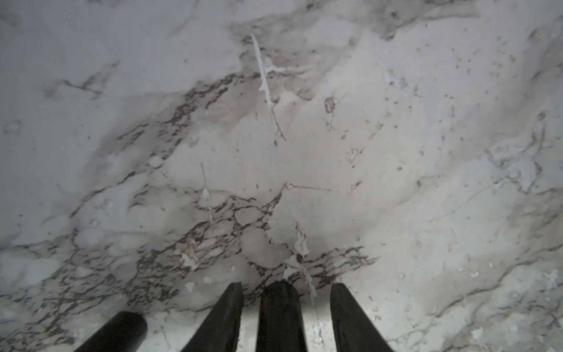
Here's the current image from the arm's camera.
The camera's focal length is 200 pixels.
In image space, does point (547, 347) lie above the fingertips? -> no
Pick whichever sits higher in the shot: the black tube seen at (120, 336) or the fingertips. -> the fingertips
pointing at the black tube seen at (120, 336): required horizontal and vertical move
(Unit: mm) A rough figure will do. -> left: 71, then down: 7
